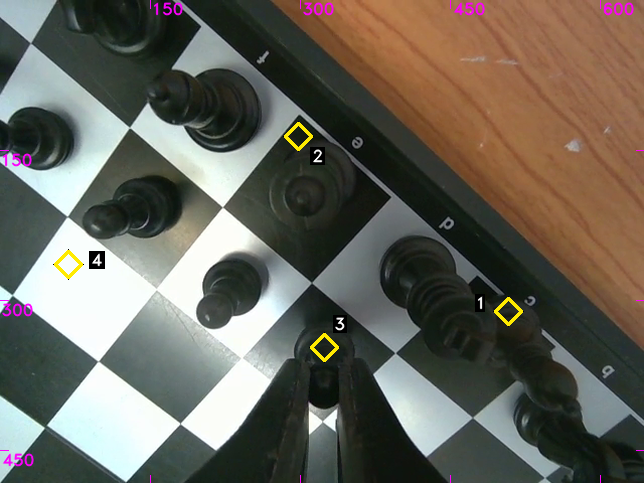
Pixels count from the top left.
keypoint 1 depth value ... 9.9cm
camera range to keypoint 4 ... 11.1cm
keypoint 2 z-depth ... 10.0cm
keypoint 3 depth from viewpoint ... 9.8cm
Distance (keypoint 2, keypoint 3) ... 5.3cm
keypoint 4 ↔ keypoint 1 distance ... 12.1cm
